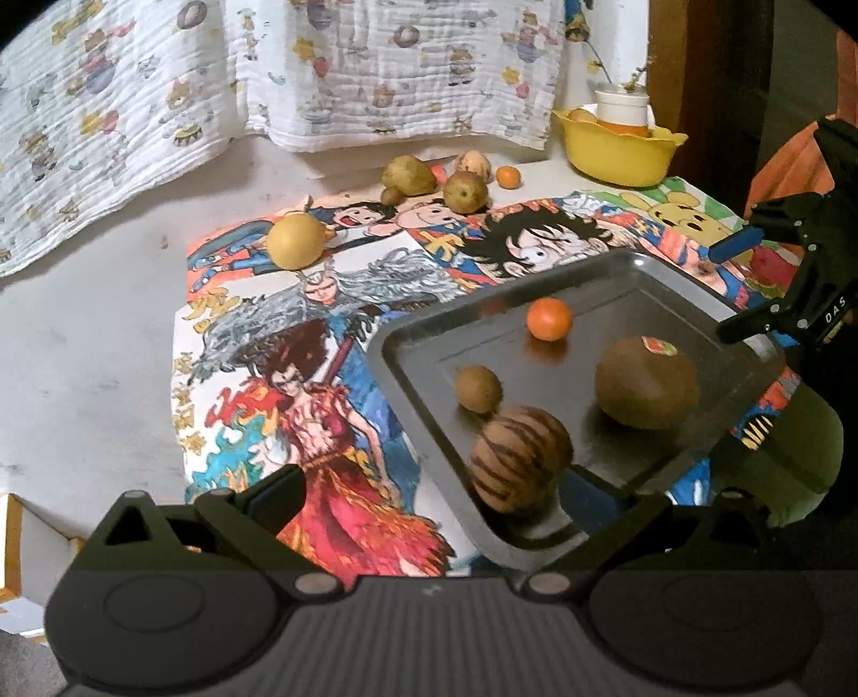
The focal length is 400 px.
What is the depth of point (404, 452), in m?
0.228
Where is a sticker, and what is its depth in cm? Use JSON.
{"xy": [659, 346], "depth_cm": 20.2}
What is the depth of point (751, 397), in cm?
21.4
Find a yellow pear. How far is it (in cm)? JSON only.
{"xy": [295, 238], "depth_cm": 34.7}
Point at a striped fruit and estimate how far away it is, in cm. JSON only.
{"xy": [520, 464], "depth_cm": 16.9}
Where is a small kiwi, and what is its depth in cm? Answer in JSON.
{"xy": [478, 388], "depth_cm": 22.8}
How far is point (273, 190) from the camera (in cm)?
44.8
